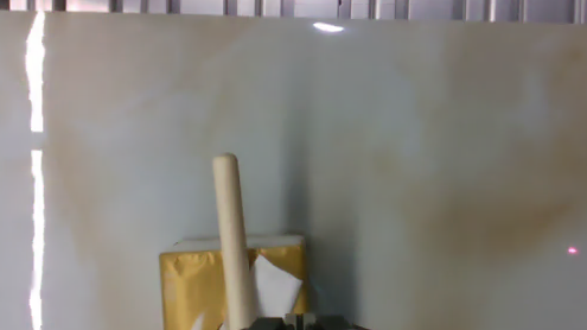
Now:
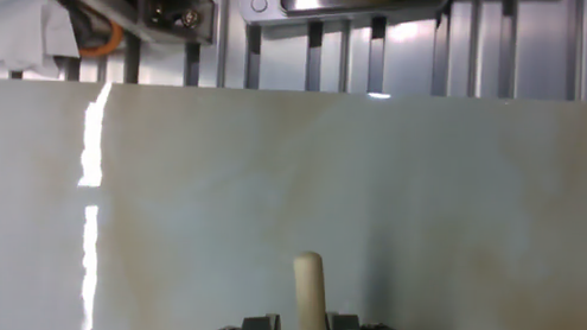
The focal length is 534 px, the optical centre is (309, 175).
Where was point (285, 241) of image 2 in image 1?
[211, 153]
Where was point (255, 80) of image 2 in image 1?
[177, 5]
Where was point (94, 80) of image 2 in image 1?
[24, 8]
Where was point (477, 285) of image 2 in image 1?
[378, 184]
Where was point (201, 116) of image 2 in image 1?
[128, 41]
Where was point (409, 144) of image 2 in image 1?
[318, 62]
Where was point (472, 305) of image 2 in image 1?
[374, 201]
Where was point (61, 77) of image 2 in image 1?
out of view
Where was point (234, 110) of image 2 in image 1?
[158, 35]
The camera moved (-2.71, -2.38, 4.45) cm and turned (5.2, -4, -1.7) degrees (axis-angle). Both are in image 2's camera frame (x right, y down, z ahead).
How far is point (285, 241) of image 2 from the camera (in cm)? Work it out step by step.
Same point in image 1: (211, 153)
Lens distortion: small
With the camera's turn undone = (211, 153) rotated by (-5.2, 4, 1.7) degrees = (249, 199)
Disparity in y = 199 - 241 = -42 px
Pixels from centre = 199 - 175 = 24 px
Depth = (focal length * move down - pixels from centre * move ahead) / disparity = (534 * (-2.38) - 24 * 4.45) / (-42) = (-1270.92 - 106.8) / (-42) = -1377.72 / (-42) = 32.8 cm
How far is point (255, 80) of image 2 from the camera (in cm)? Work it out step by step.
Same point in image 1: (177, 5)
Lens distortion: small
With the camera's turn undone = (177, 5) rotated by (-5.2, 4, 1.7) degrees = (223, 56)
Disparity in x = 223 - 255 = -32 px
Pixels from centre = 223 - 309 = -86 px
Depth = (focal length * move right - pixels from centre * move ahead) / disparity = (534 * (-2.71) - (-86) * 4.45) / (-32) = (-1447.14 - (-382.7)) / (-32) = -1064.44 / (-32) = 33.3 cm
